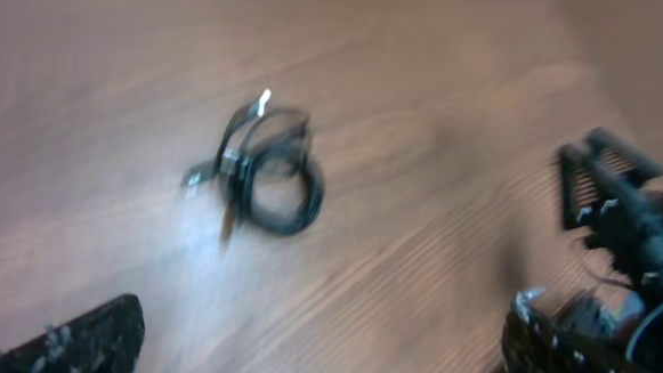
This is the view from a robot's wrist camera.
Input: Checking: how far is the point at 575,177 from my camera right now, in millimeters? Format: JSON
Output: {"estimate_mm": 348}
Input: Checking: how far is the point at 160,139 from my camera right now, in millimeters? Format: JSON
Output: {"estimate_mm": 389}
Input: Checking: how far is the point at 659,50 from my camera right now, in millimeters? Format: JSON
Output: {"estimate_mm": 726}
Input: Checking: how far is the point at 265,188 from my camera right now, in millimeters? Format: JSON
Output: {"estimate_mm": 421}
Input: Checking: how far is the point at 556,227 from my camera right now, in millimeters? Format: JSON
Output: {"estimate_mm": 607}
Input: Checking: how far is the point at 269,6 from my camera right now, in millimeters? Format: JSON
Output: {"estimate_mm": 501}
